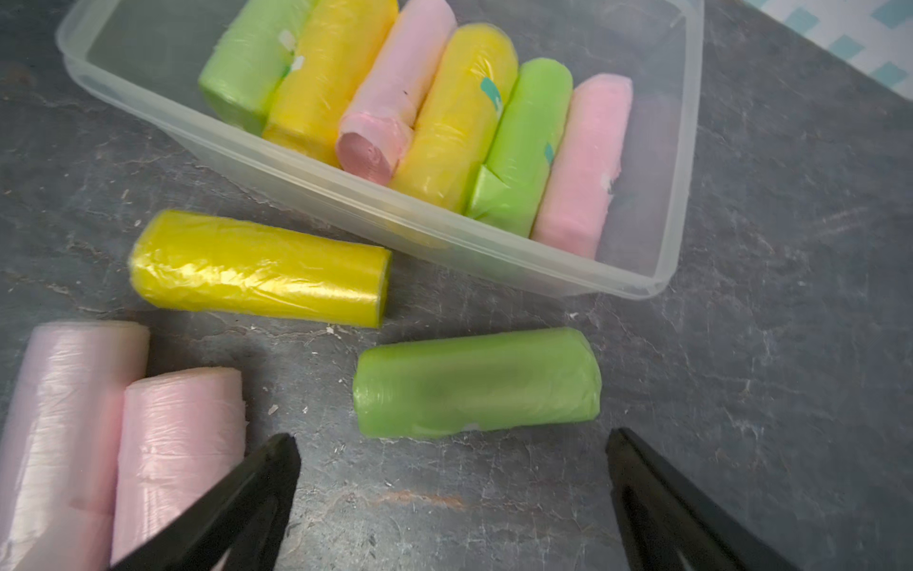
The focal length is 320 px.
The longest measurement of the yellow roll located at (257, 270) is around 13.1 centimetres.
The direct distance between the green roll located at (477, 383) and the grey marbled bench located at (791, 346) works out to 28.5 centimetres.
